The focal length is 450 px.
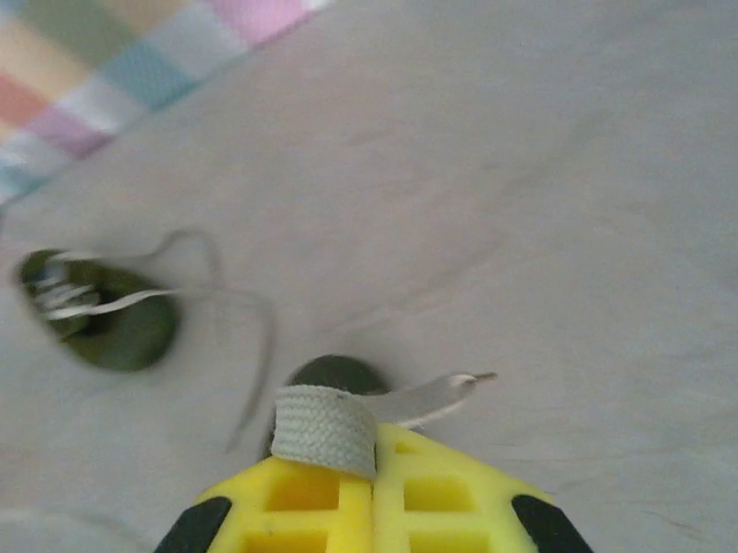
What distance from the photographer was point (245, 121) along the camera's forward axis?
47.9cm

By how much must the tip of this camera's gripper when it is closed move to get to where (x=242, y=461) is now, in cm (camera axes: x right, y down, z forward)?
(-9.5, 10.7, 25.6)

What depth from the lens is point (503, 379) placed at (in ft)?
0.881

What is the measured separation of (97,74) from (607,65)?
541 millimetres

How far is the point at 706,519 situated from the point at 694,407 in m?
0.049

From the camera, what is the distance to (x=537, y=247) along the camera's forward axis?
281mm

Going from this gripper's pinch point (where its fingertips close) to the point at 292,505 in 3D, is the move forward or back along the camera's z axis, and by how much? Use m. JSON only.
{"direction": "back", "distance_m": 0.020}

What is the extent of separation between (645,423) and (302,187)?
12.08 inches

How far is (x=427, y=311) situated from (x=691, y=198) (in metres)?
0.163

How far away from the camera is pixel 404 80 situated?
0.380 metres

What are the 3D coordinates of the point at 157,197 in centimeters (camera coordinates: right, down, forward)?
(-23.9, -9.4, 52.3)

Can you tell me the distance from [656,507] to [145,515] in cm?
37.9

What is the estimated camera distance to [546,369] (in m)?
0.258

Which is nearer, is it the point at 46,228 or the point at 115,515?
the point at 115,515

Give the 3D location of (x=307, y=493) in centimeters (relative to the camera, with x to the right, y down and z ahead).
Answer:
(-0.9, 3.5, 7.2)

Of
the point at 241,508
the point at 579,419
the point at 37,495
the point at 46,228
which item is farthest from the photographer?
the point at 46,228

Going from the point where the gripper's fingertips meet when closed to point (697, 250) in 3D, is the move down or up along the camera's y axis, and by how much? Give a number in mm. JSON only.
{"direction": "up", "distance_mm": 50}

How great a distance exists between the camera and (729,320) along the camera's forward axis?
0.727ft

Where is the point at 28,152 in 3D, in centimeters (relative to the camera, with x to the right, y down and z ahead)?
(-48.5, -18.1, 64.8)

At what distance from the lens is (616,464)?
0.747 feet

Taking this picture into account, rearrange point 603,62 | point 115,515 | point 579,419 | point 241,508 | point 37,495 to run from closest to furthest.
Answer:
point 241,508, point 579,419, point 603,62, point 115,515, point 37,495

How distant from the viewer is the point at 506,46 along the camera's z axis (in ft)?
1.108

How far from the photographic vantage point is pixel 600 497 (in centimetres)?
22.7

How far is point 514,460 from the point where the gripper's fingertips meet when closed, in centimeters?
19.2

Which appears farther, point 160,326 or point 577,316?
point 160,326

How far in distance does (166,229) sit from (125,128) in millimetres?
224

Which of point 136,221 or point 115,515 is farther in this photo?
point 136,221
